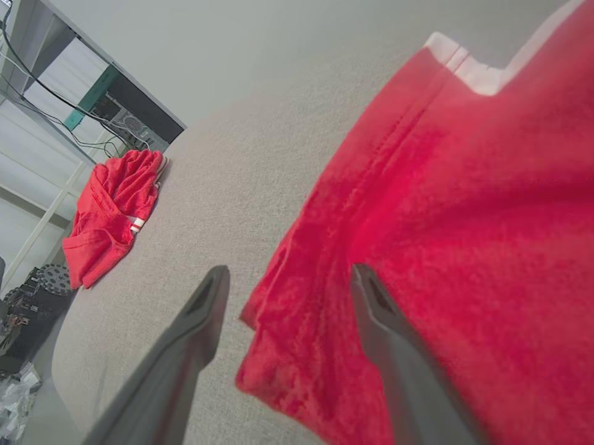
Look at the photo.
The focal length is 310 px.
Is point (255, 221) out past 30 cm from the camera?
no
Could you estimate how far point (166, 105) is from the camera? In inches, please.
About 35.9 in.
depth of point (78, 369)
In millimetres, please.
Close to 292 mm.
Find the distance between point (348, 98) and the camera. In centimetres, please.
The camera is 25.2 cm from point (348, 98).
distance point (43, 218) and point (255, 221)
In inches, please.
Around 91.0 in.
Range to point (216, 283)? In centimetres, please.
About 9.4 cm from the camera.
